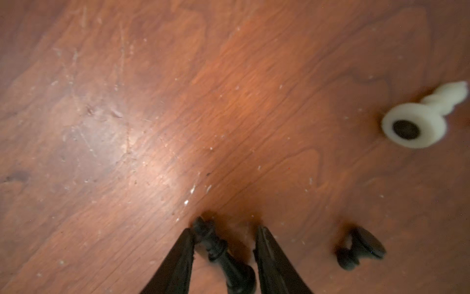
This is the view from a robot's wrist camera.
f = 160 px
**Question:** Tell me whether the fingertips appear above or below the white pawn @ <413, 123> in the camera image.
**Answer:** The fingertips appear below the white pawn @ <413, 123> in the camera image.

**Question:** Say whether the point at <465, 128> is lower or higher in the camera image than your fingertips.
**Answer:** In the camera image, the point at <465, 128> appears higher than the fingertips.

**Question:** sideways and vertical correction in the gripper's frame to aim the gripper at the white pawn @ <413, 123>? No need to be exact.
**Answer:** It's 8 cm right and 6 cm up.

